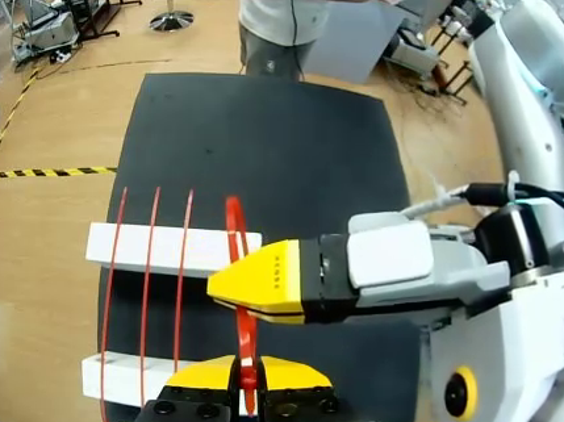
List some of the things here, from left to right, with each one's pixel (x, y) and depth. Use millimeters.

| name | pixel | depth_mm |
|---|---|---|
| white rectangular block | [121, 374] | 348 |
| white rectangular block | [207, 251] | 413 |

